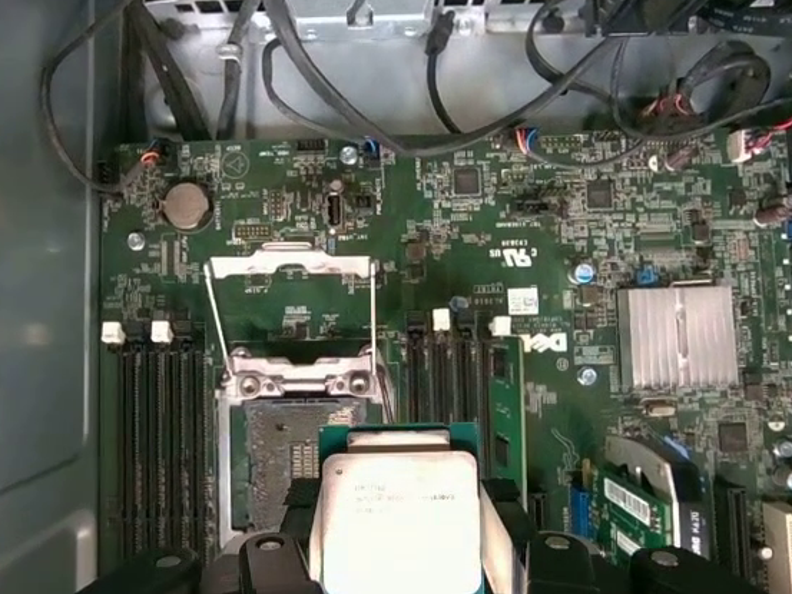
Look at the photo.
Input: Does the silver heatsink at pixel (678, 338) have a width larger than 4.1 inches?
Output: no
Input: Tell me the distance from the camera to the green motherboard at pixel (506, 255). Report lengths in inches. Number only.
Output: 9.7
Input: Please give distance of the silver heatsink at pixel (678, 338) from the green motherboard at pixel (506, 255). Report lengths in inches. Number only.
Output: 3.1
Input: Estimate the camera's range to the silver heatsink at pixel (678, 338). Report lengths in inches. Number only.
Output: 9.2
